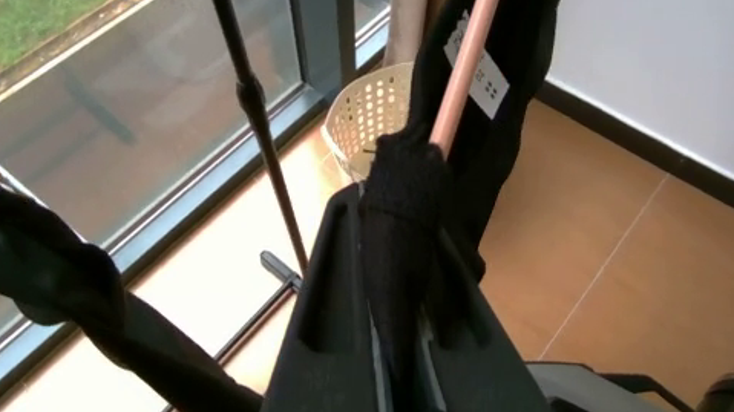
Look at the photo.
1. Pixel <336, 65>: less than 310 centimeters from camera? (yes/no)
Yes.
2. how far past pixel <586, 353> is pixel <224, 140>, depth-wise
32 centimeters.
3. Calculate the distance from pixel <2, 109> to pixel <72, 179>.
25 centimeters.
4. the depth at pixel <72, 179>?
120 centimeters.
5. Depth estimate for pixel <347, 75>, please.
150 centimeters.
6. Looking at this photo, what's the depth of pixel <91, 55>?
108 centimeters.
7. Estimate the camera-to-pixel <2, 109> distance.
99 centimeters.
